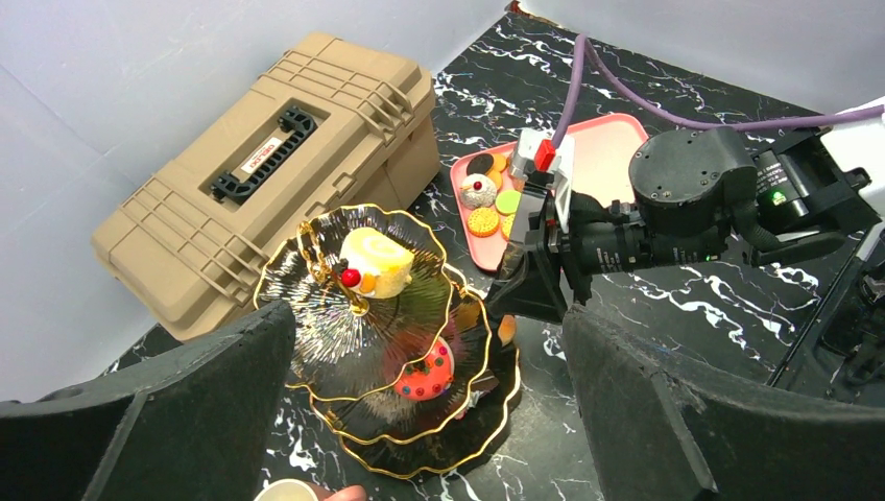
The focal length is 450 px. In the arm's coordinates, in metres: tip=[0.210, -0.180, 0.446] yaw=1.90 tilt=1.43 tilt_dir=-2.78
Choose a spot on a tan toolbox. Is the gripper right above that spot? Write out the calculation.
Tan toolbox: at (320, 145)
Where the gripper would land: (505, 464)
Offset right in the image ~ -0.176 m
Offset up in the image ~ 0.322 m
Image right, in the arm's axes = (cos(yaw), sin(yaw)) = (cos(1.90), sin(1.90)) = (-0.323, 0.946)
Image up, in the arm's axes = (-sin(yaw), cos(yaw)) = (-0.946, -0.323)
Move = offset right * image right + offset up * image up = -0.176 * (-0.323, 0.946) + 0.322 * (-0.946, -0.323) = (-0.248, -0.271) m
Target = tip + move = (0.210, -0.180) + (-0.248, -0.271) = (-0.038, -0.451) m
Distance to move = sqrt((-0.248)**2 + (-0.271)**2) = 0.367 m
Lined up (within 0.02 m)? 0.367 >= 0.02, so no
